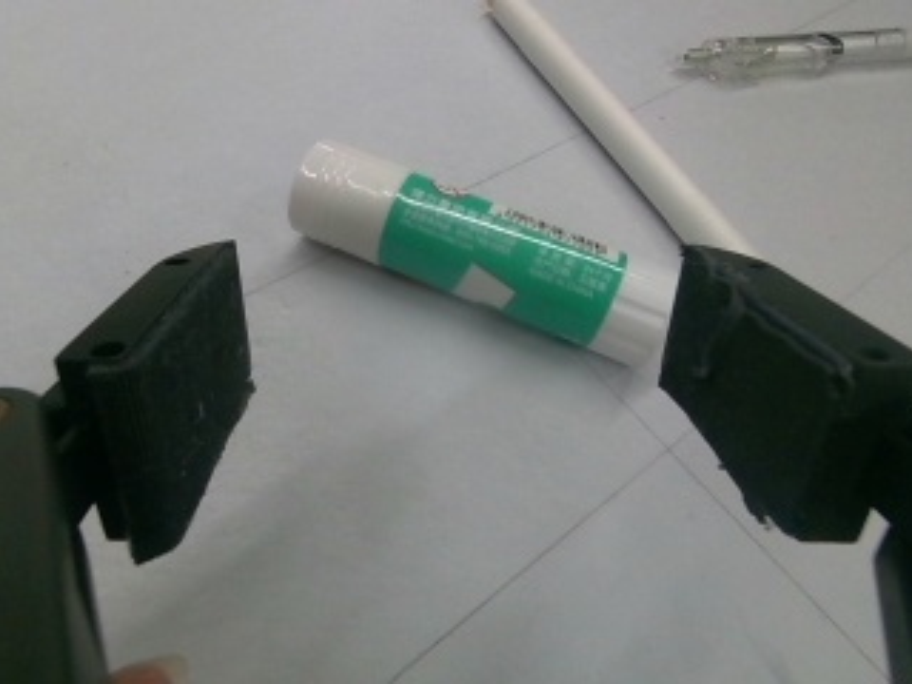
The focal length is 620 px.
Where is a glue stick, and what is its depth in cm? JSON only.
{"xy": [568, 286], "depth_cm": 14.3}
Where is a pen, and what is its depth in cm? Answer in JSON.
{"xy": [745, 58], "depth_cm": 23.3}
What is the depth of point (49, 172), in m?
0.174
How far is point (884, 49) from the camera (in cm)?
24.5
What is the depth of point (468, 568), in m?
0.129
